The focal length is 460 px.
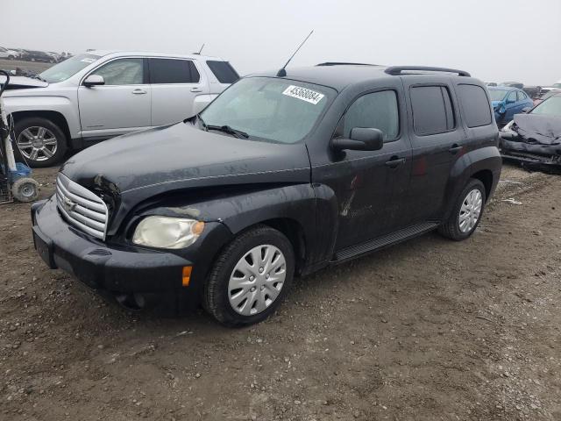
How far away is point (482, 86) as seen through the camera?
5020 mm

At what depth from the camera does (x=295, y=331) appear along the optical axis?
3.23 metres

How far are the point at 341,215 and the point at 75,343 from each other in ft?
6.74

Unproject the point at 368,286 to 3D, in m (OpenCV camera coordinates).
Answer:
(0.76, 0.66, 3.95)

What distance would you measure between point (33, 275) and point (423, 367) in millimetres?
3035

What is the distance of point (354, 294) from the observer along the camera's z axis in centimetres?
380

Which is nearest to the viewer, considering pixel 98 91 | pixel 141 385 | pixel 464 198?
pixel 141 385

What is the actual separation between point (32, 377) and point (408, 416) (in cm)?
215

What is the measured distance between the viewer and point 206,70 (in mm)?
8180

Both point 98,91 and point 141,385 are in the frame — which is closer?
point 141,385

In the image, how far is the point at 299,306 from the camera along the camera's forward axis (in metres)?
3.54

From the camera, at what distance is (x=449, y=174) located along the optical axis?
176 inches

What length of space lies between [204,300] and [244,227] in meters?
0.55

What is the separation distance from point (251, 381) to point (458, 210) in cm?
313

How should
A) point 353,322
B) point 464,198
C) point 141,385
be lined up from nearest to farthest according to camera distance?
point 141,385 → point 353,322 → point 464,198

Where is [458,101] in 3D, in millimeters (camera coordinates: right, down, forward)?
(1777, -1093, 4559)

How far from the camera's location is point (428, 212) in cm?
445

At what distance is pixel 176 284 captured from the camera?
2697 millimetres

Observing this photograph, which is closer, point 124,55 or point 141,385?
point 141,385

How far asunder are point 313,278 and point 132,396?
190cm

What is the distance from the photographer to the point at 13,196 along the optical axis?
17.4ft

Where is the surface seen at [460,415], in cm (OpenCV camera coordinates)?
(102, 116, 258)

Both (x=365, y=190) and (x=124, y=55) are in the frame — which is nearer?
(x=365, y=190)
